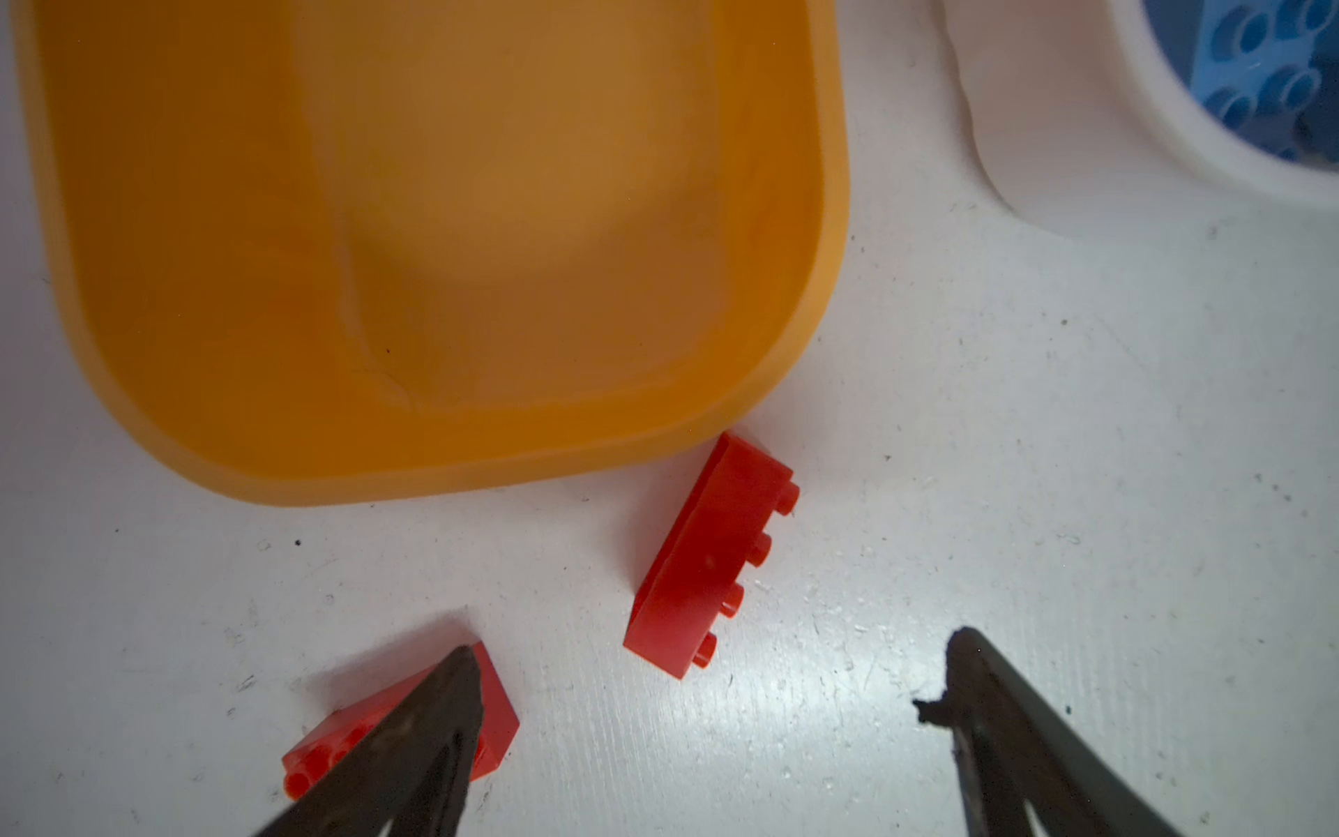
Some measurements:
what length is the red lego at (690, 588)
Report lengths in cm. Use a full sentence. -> The true length of the red lego at (690, 588), not its pixel size, is 6.3 cm.
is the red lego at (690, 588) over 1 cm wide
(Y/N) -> Y.
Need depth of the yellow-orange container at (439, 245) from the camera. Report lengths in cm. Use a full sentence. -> The camera is separated from the yellow-orange container at (439, 245) by 15.7 cm.
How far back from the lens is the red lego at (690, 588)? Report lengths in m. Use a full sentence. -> The distance between the lens and the red lego at (690, 588) is 0.131 m.
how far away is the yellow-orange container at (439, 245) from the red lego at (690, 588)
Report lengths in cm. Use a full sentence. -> The estimated distance from the yellow-orange container at (439, 245) to the red lego at (690, 588) is 13.2 cm.
